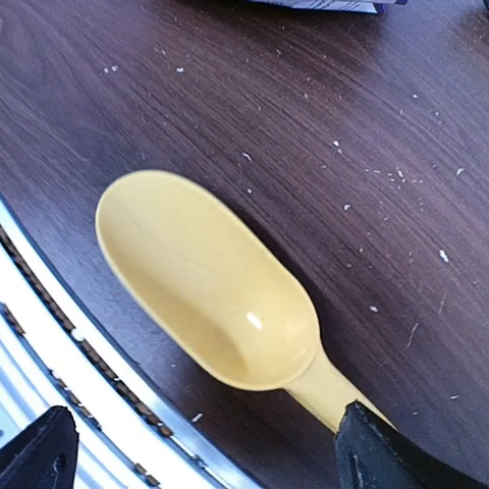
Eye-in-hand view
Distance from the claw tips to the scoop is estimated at 10 cm.
